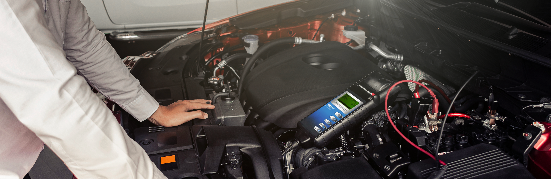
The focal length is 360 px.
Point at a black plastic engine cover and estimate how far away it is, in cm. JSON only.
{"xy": [303, 81], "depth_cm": 125.6}
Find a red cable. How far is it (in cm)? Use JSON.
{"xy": [396, 127], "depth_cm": 100.8}
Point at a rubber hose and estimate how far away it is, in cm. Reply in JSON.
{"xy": [258, 55], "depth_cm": 155.2}
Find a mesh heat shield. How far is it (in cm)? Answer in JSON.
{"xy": [424, 75], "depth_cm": 129.6}
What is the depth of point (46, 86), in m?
0.685
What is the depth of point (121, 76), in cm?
108.0
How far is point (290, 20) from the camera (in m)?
1.920
